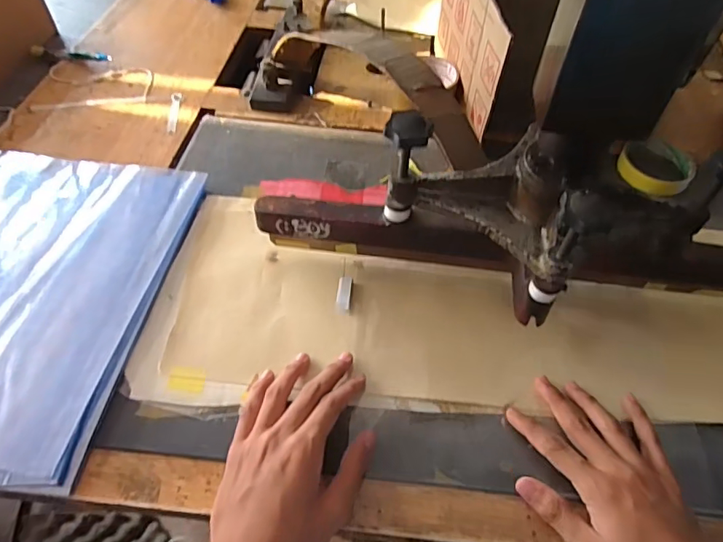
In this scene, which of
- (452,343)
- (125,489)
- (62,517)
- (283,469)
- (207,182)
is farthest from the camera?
(62,517)

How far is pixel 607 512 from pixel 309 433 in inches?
8.25

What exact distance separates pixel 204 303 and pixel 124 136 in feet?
0.92

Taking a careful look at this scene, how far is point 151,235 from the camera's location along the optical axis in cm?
49.7

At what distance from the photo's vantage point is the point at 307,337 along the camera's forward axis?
448 mm

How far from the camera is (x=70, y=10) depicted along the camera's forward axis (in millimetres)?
825

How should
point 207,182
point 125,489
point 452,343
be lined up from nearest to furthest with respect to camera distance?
point 125,489
point 452,343
point 207,182

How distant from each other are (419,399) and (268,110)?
1.378 feet

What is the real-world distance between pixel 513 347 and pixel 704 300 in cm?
20.6

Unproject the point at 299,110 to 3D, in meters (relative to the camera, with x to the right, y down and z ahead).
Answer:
(-0.080, -0.210, 0.646)

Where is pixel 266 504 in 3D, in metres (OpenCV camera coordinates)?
(-0.060, 0.151, 0.339)

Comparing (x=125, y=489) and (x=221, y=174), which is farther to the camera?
(x=221, y=174)

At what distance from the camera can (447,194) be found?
0.40 m

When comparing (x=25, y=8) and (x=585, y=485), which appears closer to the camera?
(x=585, y=485)

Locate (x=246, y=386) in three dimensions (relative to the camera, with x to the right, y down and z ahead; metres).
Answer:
(-0.093, 0.094, 0.425)

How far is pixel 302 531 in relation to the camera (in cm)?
34.1

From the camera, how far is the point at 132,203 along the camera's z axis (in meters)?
0.53

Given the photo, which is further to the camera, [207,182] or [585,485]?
[207,182]

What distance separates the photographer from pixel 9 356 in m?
0.43

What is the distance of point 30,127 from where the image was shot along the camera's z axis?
62.6 cm

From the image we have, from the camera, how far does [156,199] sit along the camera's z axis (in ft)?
1.74

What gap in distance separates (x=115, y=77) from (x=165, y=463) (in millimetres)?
536

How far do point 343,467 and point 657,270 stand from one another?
1.044 feet
